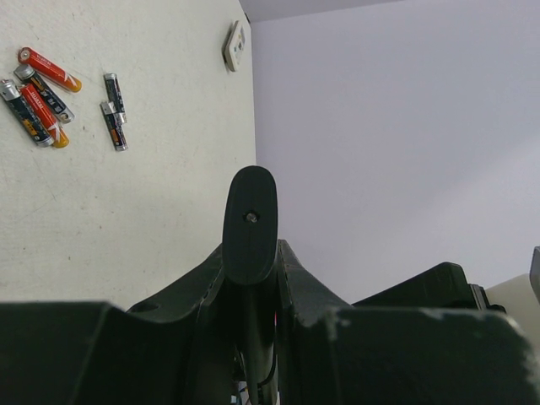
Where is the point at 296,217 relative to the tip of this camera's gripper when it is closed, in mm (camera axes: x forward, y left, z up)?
(709, -78, -11)

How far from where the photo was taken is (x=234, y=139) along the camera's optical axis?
0.674 m

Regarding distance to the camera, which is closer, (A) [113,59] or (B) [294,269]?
(B) [294,269]

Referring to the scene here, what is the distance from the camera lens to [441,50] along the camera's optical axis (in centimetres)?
80.2

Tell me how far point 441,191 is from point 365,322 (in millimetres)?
867

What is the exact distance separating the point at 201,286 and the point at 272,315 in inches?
0.88

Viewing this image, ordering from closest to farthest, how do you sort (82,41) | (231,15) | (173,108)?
(82,41) < (173,108) < (231,15)

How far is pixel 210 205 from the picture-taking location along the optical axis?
20.53 inches

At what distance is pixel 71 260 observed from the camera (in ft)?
0.785

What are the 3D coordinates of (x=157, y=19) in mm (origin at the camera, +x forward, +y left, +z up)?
(380, 128, 215)

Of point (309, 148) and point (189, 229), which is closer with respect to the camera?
point (189, 229)

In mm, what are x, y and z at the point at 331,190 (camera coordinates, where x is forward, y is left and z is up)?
(845, -160, 41)

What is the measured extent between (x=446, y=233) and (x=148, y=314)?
85.9cm

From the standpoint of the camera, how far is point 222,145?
59.3 cm

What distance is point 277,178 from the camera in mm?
871

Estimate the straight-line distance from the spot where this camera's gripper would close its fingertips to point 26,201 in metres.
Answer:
0.158

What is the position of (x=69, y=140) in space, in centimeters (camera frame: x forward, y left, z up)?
(24.3, 14.7, 4.9)

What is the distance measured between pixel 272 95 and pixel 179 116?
0.503 m

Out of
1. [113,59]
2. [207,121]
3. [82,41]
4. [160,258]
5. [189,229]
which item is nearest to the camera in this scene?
[82,41]

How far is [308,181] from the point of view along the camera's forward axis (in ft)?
2.807

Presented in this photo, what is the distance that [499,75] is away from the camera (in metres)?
0.777

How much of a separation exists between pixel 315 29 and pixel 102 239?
2.665 feet

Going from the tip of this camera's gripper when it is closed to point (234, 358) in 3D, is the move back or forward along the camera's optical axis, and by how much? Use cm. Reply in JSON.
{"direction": "back", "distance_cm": 4.1}

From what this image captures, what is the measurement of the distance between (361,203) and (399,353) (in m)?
0.829

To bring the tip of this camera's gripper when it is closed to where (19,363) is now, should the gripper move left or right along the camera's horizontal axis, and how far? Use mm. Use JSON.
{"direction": "left", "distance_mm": 18}

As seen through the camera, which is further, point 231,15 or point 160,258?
point 231,15

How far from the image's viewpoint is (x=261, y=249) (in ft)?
0.280
